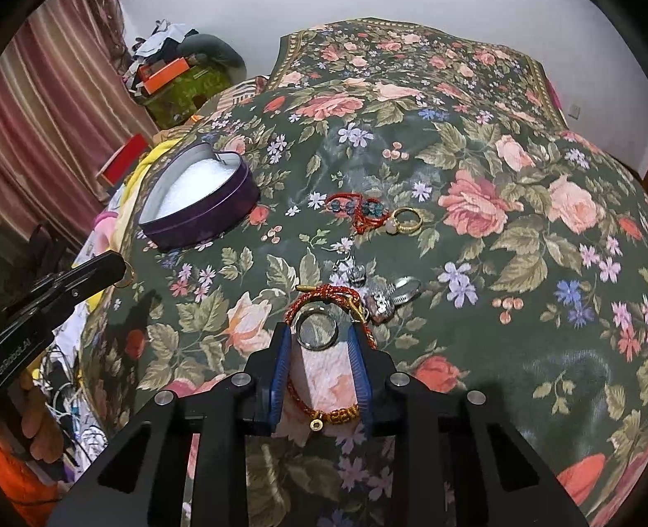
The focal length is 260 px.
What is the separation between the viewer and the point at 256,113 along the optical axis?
0.852ft

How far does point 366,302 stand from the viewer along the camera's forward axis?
130 millimetres

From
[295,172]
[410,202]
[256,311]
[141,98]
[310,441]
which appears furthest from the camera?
[141,98]

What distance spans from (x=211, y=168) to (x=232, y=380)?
0.19 m

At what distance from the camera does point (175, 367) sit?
0.12 m

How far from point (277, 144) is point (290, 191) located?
58mm

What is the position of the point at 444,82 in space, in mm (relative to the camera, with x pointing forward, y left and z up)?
(290, -189, 280)

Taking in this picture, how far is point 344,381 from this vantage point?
0.11 meters

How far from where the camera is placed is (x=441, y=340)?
10.4 centimetres

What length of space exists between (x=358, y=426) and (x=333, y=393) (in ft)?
0.07

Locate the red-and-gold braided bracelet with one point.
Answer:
(324,293)

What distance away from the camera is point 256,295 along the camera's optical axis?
0.15 metres

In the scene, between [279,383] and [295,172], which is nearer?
[279,383]

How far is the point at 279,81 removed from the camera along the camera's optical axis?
457mm

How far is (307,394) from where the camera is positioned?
0.11m

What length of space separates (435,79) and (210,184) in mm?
365

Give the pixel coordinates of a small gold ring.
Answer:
(124, 277)

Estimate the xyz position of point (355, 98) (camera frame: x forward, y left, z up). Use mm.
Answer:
(210, -31, 160)

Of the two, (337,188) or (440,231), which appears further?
(337,188)

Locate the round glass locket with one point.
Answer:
(317, 325)
